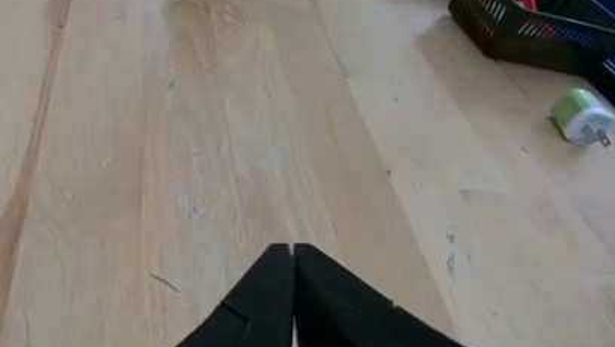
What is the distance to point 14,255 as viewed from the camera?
0.17 meters

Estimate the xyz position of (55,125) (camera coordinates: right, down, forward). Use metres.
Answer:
(-0.120, -0.023, 0.218)

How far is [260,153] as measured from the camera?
26.1 cm

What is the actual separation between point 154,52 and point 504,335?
242 millimetres

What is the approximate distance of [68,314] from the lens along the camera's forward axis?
0.16 meters

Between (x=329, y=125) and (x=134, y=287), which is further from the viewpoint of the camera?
(x=329, y=125)

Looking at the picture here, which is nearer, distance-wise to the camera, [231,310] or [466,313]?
[231,310]

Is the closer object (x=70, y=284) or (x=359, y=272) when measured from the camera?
(x=70, y=284)

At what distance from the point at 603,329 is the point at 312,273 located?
9.53 inches

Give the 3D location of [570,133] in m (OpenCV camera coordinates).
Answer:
(0.201, -0.031, 0.406)

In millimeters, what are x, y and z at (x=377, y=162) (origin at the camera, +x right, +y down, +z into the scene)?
(40, -7, 297)

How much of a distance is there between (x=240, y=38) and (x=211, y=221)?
168 mm

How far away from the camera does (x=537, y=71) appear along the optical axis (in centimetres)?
49.6

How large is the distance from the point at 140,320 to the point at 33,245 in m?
0.05

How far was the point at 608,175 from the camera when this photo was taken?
39.5cm

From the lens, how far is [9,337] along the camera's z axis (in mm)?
148

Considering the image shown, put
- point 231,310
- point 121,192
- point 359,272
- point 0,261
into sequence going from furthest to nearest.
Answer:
point 359,272 → point 121,192 → point 0,261 → point 231,310

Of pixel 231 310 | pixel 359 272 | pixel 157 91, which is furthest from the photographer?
pixel 157 91

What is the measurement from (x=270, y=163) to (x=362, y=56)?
16.5 cm

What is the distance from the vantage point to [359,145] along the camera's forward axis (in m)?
0.30

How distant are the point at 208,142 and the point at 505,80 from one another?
30.8 cm

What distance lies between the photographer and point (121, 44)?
0.924ft

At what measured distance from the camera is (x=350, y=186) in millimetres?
271
